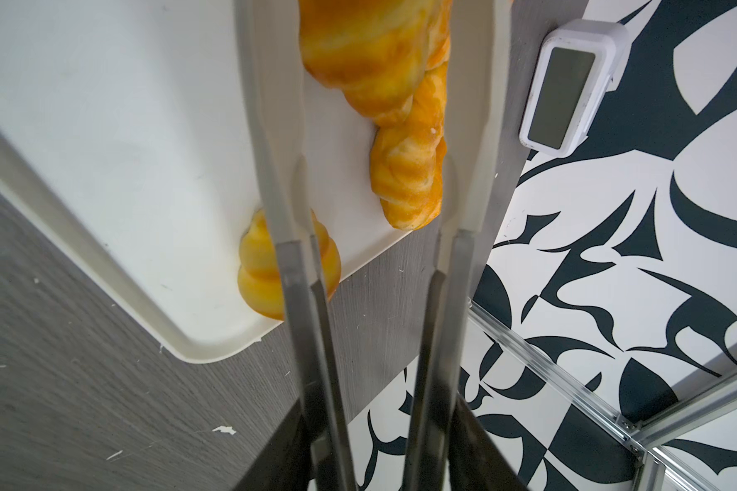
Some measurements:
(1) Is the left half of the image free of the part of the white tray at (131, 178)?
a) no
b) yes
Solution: a
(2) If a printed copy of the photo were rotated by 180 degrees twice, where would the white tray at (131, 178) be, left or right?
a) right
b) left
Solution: b
